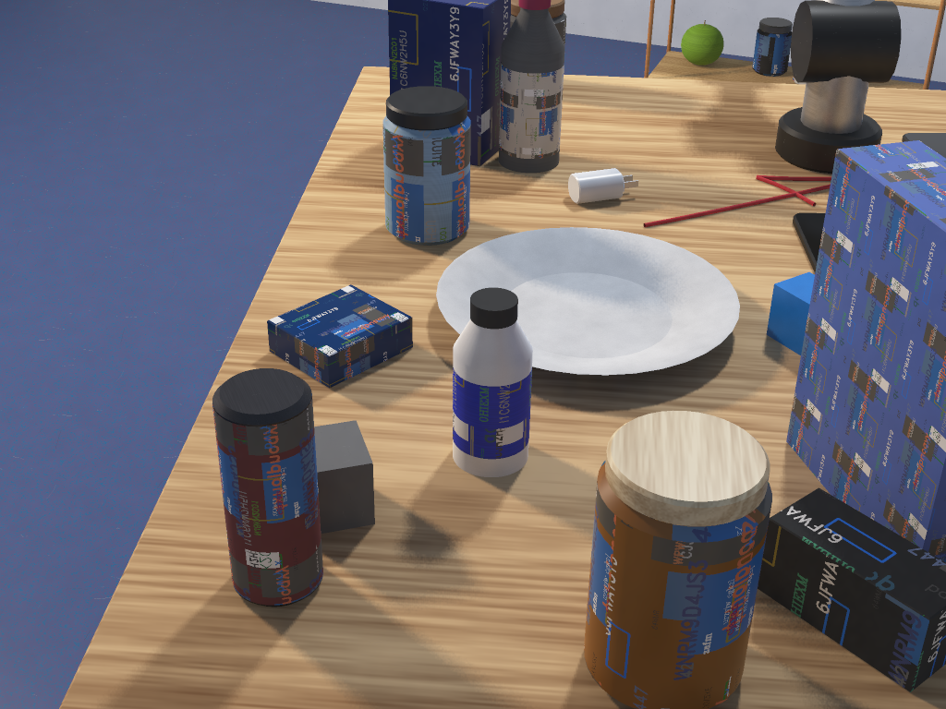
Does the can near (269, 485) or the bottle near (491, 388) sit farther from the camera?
bottle
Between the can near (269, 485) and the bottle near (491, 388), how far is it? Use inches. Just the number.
7.0
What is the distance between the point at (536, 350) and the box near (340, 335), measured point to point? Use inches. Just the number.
5.8
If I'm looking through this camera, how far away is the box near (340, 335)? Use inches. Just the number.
37.3
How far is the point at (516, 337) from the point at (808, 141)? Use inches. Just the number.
22.9
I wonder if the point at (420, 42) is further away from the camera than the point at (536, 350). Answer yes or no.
Yes
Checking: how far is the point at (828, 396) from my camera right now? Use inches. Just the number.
32.4
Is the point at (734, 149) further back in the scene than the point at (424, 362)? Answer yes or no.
Yes
